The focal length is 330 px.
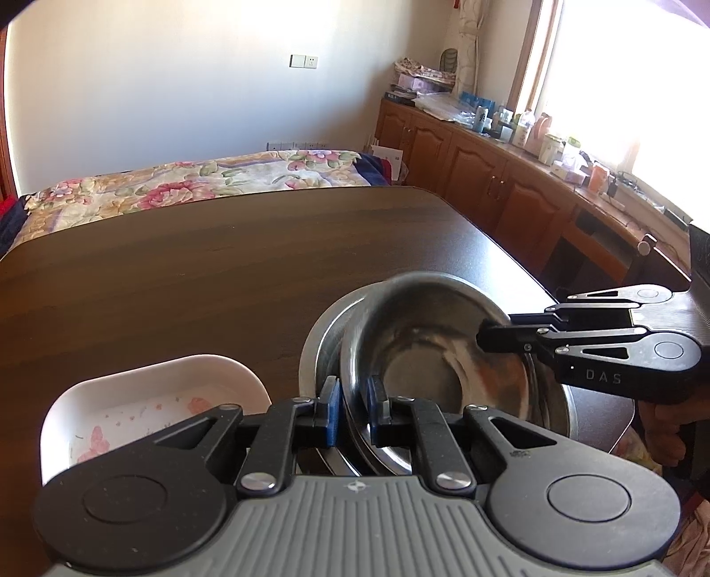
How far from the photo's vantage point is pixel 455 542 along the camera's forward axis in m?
0.04

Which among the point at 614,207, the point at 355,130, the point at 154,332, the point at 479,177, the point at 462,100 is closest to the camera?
the point at 154,332

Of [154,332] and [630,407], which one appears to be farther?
[630,407]

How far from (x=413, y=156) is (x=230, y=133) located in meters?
1.08

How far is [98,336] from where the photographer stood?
7.99 inches

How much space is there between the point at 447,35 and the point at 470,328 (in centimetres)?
241.7

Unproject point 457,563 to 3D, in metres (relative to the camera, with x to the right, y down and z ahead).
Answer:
(0.016, 0.041, 0.041)

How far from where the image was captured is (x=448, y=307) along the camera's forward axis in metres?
0.19

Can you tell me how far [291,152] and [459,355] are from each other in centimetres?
127.1

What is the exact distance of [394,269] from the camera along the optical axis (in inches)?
13.18

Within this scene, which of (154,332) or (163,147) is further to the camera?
(163,147)

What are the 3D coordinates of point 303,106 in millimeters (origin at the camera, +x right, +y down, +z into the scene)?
(-338, -1228, 1708)

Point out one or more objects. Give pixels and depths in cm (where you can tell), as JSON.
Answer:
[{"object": "dark wooden table", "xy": [222, 267], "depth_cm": 28.7}, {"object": "floral cover", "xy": [200, 178], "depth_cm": 99.9}, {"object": "larger steel bowl", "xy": [318, 350]}, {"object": "white rectangular dish", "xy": [156, 390], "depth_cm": 17.1}]

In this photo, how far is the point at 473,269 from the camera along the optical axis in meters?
0.37

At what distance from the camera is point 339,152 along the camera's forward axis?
4.216ft

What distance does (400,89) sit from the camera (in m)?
1.72

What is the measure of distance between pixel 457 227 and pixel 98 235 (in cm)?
46.2

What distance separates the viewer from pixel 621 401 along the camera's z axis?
9.81 inches
